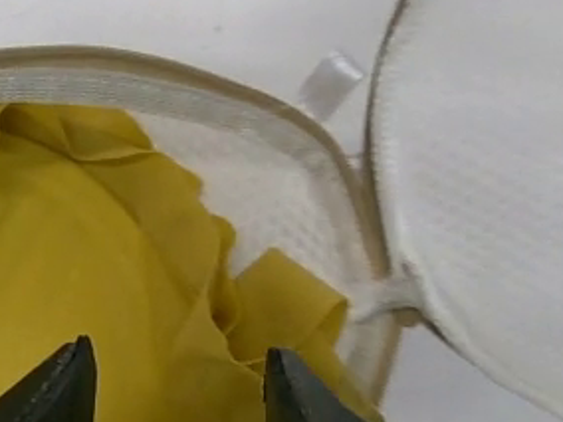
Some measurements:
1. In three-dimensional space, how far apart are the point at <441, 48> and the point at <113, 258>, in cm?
10.4 cm
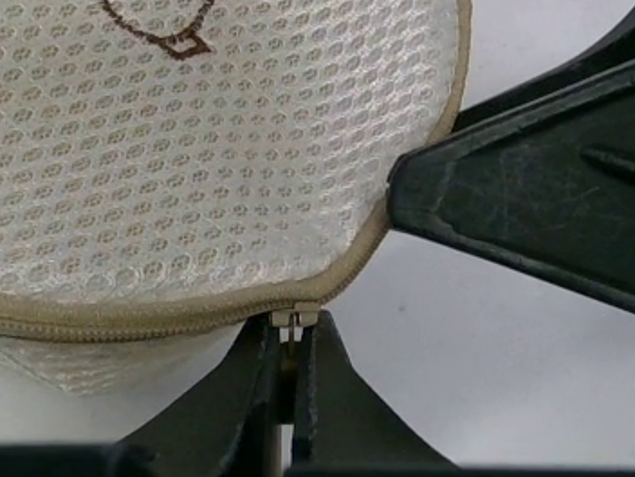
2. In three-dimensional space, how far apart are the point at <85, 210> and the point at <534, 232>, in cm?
7.7 cm
